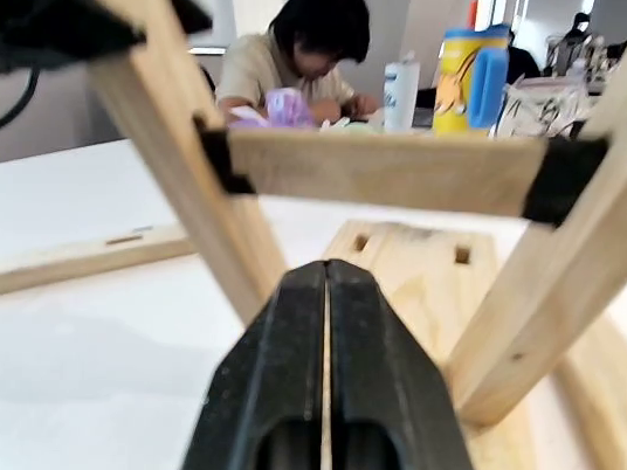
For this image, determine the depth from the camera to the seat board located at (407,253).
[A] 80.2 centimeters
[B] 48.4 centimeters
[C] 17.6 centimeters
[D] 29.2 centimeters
[D]
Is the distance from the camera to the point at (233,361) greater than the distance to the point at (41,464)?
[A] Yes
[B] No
[B]
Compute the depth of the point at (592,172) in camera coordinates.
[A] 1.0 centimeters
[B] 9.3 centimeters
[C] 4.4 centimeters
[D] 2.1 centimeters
[B]
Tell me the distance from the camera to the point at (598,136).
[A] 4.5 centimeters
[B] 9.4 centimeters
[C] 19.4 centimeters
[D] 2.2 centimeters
[B]
